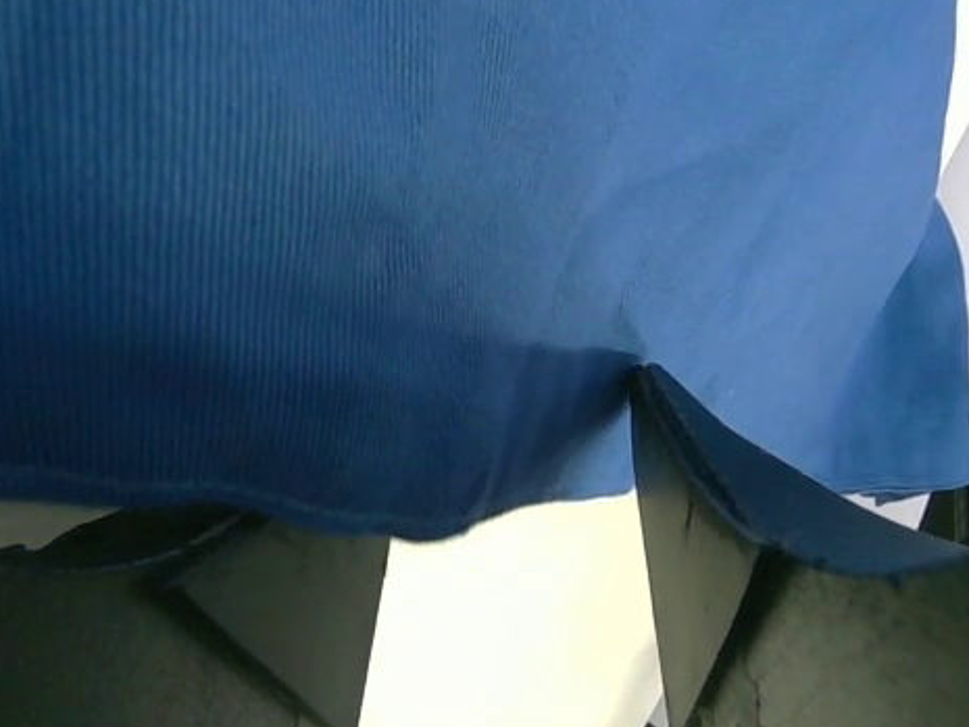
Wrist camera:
Q: How far is the cloth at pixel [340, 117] from where the picture was taken?
A: 8.4 centimeters
Q: Say whether the cloth is left of the gripper. Yes or no?
A: yes
